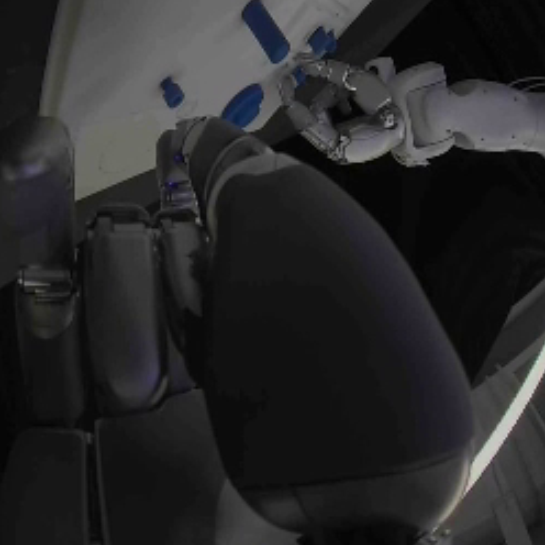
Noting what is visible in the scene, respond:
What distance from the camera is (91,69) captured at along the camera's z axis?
0.110 metres

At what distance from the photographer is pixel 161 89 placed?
0.169m

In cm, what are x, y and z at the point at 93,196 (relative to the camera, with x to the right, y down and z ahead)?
(-18.0, -5.6, 26.0)

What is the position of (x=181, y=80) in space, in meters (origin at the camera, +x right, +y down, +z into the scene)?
(-0.063, -0.105, 0.179)

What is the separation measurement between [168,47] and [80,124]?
62 mm

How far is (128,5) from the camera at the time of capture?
98 millimetres

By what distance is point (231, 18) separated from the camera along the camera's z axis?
0.160m

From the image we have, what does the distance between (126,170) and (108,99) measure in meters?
0.126

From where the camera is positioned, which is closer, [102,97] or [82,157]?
[102,97]

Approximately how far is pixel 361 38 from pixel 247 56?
33.3 centimetres

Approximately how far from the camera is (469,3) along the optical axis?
902 millimetres

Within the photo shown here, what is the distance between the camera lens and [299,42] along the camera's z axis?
0.286 meters

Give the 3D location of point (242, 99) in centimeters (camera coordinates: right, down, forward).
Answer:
(-3.1, -15.1, 29.9)

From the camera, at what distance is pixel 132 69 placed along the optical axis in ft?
0.437

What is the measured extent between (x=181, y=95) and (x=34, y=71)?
0.299ft

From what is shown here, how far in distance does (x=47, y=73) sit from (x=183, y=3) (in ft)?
0.256

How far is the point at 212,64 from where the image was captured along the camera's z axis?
19.2 cm

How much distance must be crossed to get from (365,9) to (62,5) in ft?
1.294

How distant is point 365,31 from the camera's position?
1.399 ft
